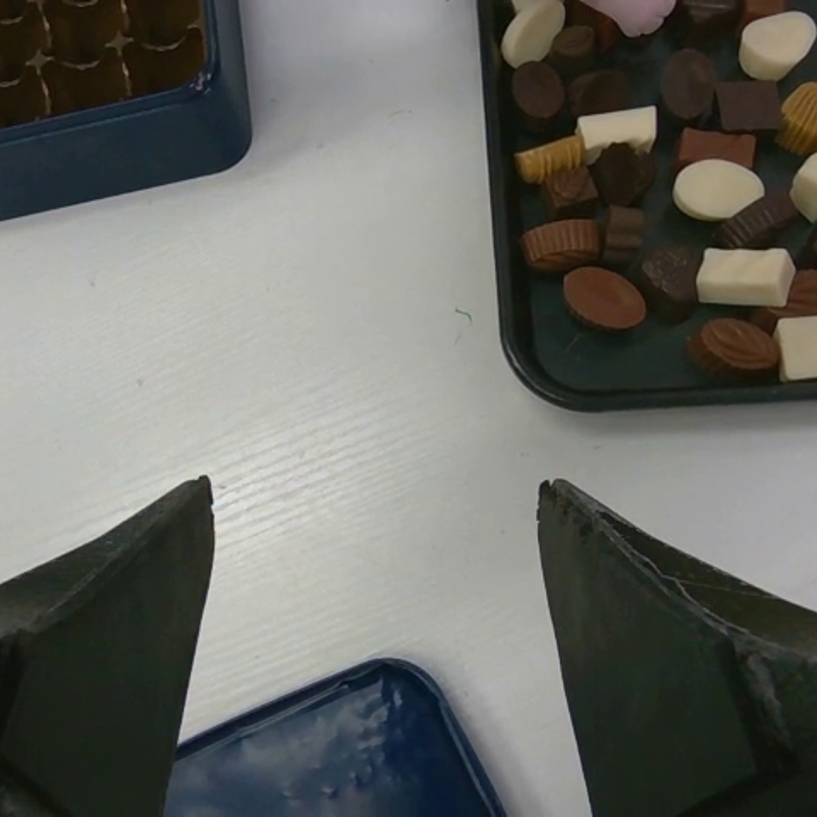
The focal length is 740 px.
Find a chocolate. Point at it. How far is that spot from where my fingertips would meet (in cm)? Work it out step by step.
Where the fingertips would meet: at (373, 494), depth ≈ 15.0 cm
Chocolate: at (685, 188), depth ≈ 33.1 cm
Forward = object depth - fingertip depth = 33.1 - 15.0 = 18.1 cm
Right of the fingertips ≈ 13.9 cm
Down from the fingertips ≈ -11.7 cm
Distance = sqrt(forward^2 + right^2 + down^2) = sqrt(18.1^2 + 13.9^2 + (-11.7)^2) = 25.6 cm
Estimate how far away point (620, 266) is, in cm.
33.5
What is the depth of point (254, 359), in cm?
35.4
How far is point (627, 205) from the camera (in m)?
0.339
